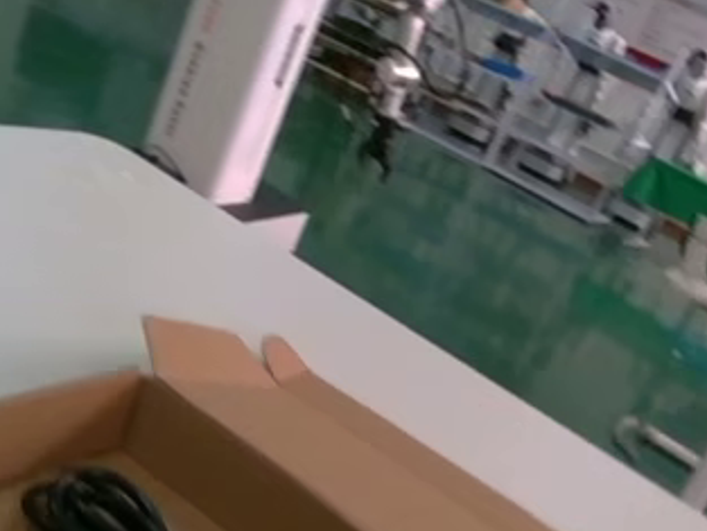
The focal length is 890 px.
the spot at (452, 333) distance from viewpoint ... 10.2 feet
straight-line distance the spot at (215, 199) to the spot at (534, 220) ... 9.7 feet
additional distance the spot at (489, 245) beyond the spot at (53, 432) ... 12.4 feet
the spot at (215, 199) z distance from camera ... 7.5 feet
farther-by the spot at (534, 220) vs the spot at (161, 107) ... 8.7 feet
